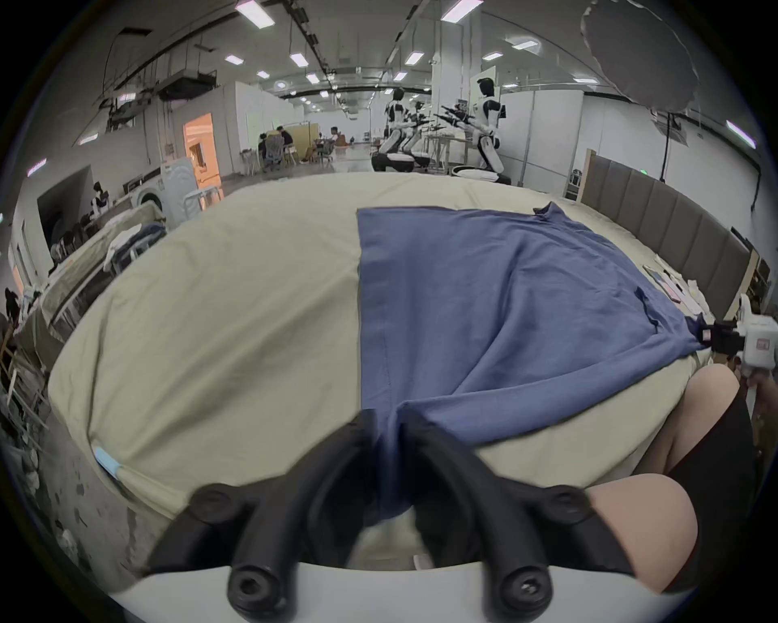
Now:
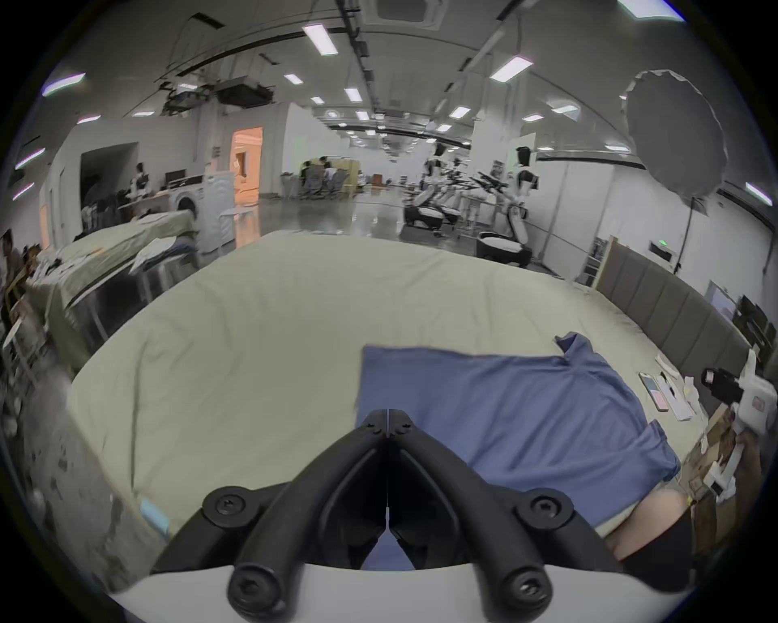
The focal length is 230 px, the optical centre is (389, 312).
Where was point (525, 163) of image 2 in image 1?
[489, 94]
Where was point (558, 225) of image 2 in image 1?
[532, 154]
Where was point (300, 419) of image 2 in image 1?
[266, 303]
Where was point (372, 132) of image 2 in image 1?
[326, 93]
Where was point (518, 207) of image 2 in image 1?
[489, 137]
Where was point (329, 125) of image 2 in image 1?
[280, 96]
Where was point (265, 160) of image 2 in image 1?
[220, 144]
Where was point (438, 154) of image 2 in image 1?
[397, 99]
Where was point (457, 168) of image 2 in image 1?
[420, 111]
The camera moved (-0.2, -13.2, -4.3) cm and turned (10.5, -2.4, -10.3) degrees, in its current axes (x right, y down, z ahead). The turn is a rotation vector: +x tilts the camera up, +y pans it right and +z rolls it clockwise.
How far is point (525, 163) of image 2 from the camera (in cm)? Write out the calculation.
Match in image 1: (489, 94)
Lens distortion: too large to triangulate
Estimated depth ≈ 205.6 cm
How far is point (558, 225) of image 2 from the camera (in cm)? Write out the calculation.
Match in image 1: (532, 154)
Lens distortion: too large to triangulate
Estimated depth ≈ 276.4 cm
